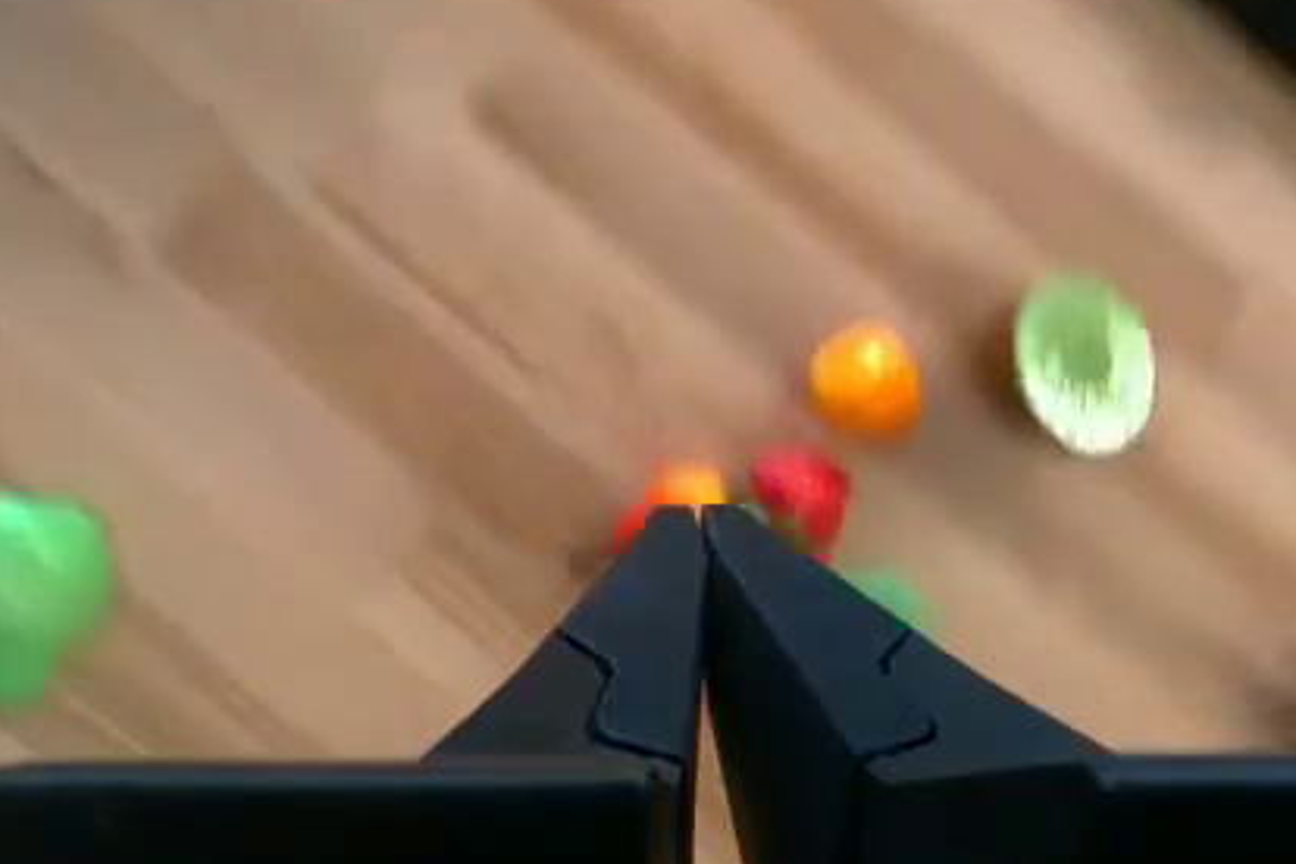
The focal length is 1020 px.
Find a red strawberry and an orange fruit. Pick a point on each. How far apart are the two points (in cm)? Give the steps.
Red strawberry: at (799, 486), depth: about 28.4 cm
Orange fruit: at (862, 364), depth: about 28.9 cm
Difference in the image plane: about 3.9 cm
Depth difference = 28.9 - 28.4 = 0.5 cm
Straight-line distance = sqrt(difference in the image plane^2 + depth difference^2) = sqrt(3.9^2 + 0.5^2) = 3.9 cm
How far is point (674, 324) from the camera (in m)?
0.310
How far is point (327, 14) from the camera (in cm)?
30.7
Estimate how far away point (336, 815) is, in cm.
3.4
